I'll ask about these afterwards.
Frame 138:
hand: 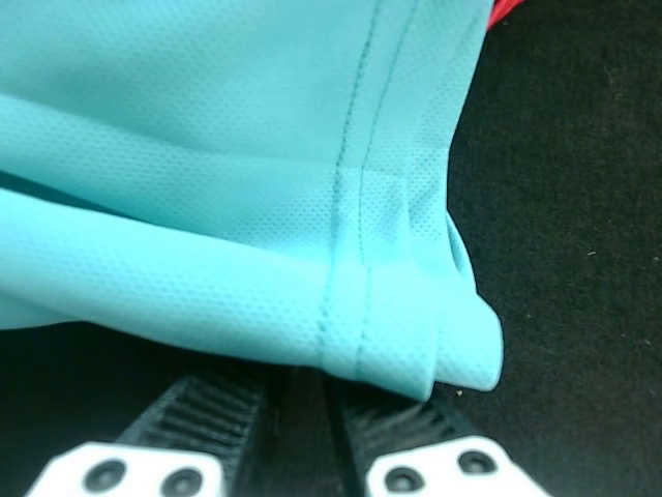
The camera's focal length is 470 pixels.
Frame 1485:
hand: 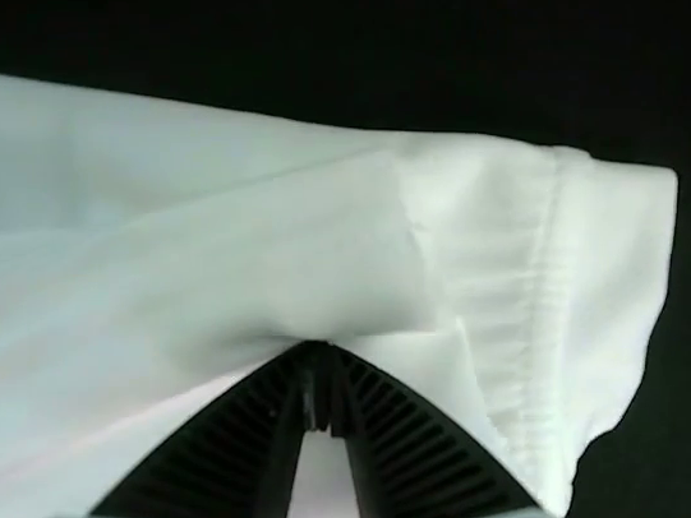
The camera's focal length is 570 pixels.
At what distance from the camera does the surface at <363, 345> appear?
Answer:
The surface at <363, 345> sits about 13.7 centimeters away.
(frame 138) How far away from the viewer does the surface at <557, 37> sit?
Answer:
Depth: 15.0 centimeters.
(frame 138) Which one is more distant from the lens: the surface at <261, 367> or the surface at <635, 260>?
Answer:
My answer is the surface at <635, 260>.
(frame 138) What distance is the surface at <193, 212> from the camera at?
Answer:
11.5 centimeters.
